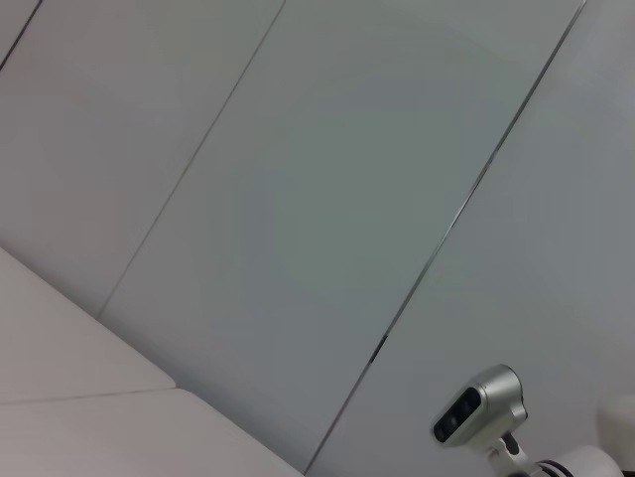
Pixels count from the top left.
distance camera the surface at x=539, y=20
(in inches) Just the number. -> 32
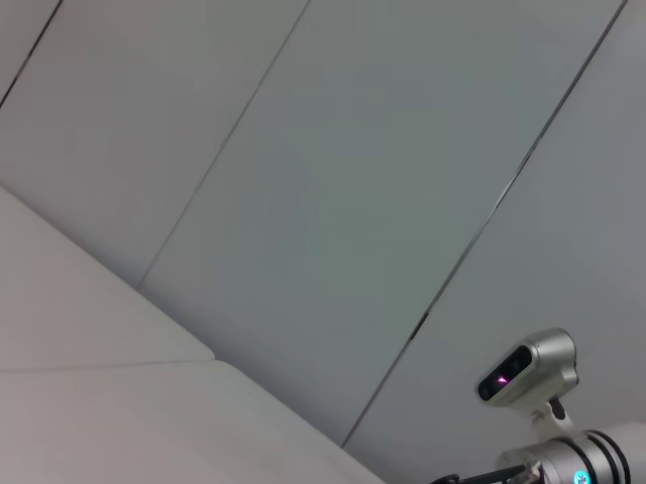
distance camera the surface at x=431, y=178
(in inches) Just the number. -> 33
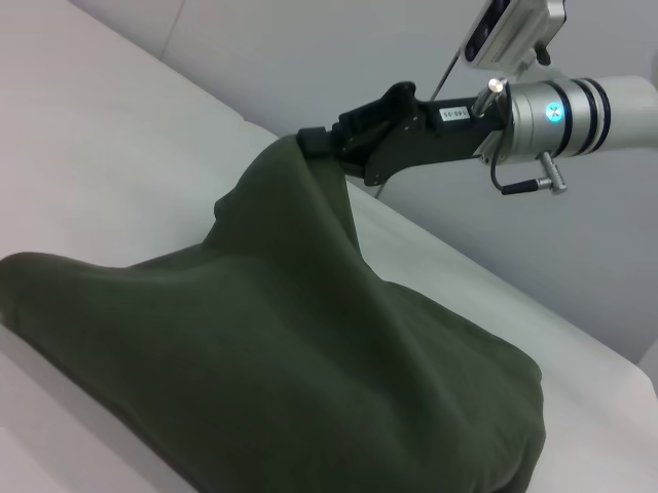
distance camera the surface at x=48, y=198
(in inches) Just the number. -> 15
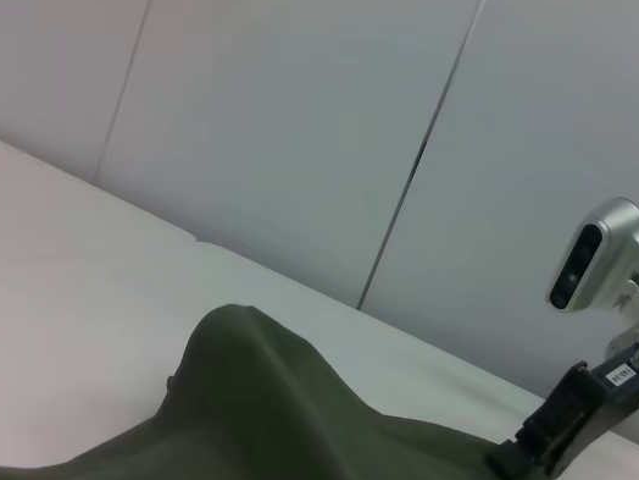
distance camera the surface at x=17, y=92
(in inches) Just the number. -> 41
